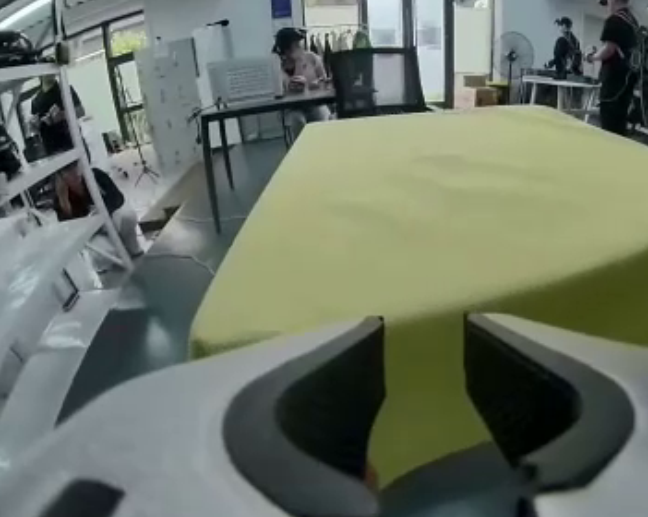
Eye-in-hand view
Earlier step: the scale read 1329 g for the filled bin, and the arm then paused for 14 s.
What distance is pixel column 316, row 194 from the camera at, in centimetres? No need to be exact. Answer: 33
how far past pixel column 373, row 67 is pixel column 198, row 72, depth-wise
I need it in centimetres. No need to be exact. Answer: 205
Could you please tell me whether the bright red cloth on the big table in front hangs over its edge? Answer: It does, but it's yellow-green, not red.
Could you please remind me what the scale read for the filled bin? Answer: 1329 g
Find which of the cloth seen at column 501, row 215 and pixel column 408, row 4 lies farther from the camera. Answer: pixel column 408, row 4
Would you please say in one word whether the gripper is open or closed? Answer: Open
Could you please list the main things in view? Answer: Gripper jaws, covered table, desk, office chair, shelving, fan, people.
